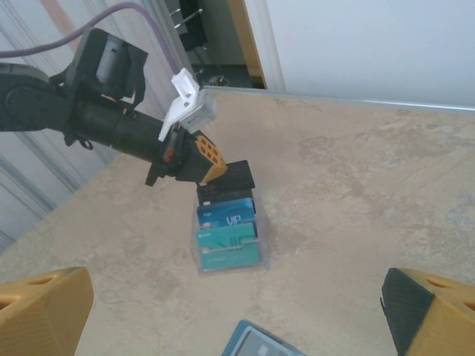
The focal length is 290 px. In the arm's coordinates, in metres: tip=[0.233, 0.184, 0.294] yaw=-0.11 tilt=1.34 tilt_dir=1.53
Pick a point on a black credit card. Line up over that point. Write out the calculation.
Black credit card: pixel (239, 176)
Where the gripper would land: below the picture
Gap right in the picture ≈ -0.061 m
Gap up in the picture ≈ 0.292 m
Picture right, in the arm's axes = (cos(yaw), sin(yaw)) = (cos(-0.11), sin(-0.11)) = (0.994, -0.110)
Picture up, in the arm's axes = (-sin(yaw), cos(yaw)) = (0.110, 0.994)
Move = gap right · picture right + gap up · picture up = -0.061 · (0.994, -0.110) + 0.292 · (0.110, 0.994) = (-0.029, 0.297) m
Goal = tip + move = (0.233, 0.184) + (-0.029, 0.297) = (0.204, 0.481) m
Length of the move = √((-0.029)² + 0.297²) = 0.298 m
Lined up already (within 0.02 m)? 0.298 ≥ 0.02, so no
